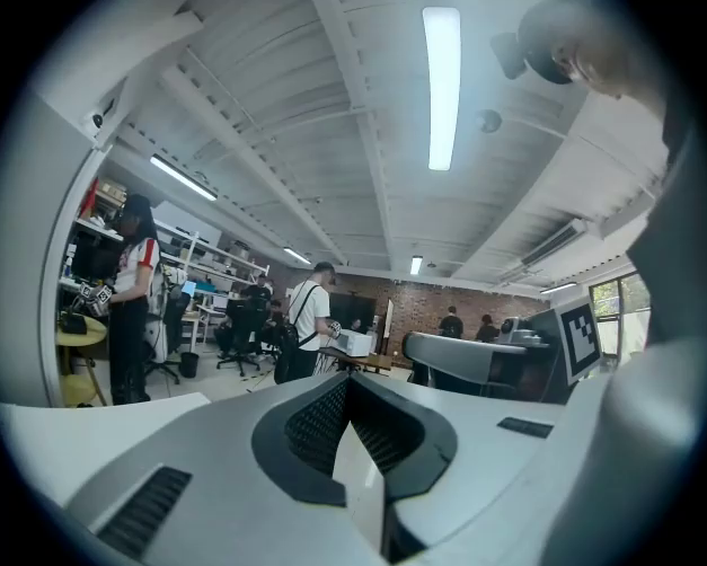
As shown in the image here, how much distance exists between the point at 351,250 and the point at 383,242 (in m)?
1.09

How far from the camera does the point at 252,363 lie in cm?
238.0

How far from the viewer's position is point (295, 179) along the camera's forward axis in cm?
217.0

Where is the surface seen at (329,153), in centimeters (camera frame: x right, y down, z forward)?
(-26.7, -148.9, 167.9)

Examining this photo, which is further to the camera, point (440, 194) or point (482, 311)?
point (482, 311)

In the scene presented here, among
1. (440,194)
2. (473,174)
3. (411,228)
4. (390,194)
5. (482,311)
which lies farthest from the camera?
(482,311)

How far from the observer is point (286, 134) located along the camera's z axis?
4.708 feet

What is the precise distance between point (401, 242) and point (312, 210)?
6.321 feet

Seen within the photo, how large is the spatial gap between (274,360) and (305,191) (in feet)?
9.95

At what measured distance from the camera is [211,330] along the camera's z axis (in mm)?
2783

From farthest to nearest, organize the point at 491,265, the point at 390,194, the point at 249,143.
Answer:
the point at 491,265 > the point at 390,194 > the point at 249,143

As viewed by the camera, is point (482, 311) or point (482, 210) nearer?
point (482, 210)

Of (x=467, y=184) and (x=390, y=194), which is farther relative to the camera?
(x=390, y=194)

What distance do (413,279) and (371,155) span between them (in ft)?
12.61

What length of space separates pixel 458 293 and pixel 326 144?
458.8 cm

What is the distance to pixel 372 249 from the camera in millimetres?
4200

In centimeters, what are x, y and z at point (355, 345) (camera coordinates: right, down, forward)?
(2.6, 70.5, 185.0)

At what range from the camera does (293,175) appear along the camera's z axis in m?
2.08

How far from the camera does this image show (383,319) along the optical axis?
4.61 m

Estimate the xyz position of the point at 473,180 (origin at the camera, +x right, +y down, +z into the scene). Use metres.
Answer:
(1.382, -1.179, 1.567)

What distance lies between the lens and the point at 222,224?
3.06 meters

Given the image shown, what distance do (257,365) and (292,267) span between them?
3493 millimetres

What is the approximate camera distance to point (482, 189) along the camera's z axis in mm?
1639
